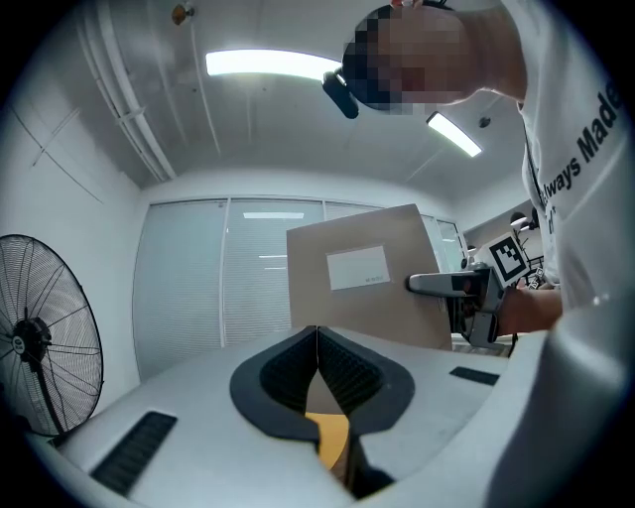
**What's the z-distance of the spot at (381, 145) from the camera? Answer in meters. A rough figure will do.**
Its depth is about 2.2m.

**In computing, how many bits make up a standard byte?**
Eight bits

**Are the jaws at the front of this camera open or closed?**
Closed, with the tips touching.

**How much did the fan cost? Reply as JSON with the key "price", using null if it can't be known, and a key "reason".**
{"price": null, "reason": "The photo doesn't show what the fan cost."}

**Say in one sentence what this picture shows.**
A person in a white top leans over in a white room while a flat brown item with a pale label is held up by a gripper, with a black fan off to the left.

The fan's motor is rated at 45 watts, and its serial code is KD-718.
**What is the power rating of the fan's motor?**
45 watts

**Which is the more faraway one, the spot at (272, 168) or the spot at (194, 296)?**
That would be the spot at (272, 168).

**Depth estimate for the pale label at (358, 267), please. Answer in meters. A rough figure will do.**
The depth is 0.2m.

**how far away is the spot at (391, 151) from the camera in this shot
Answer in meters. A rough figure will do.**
About 2.3m from the camera.

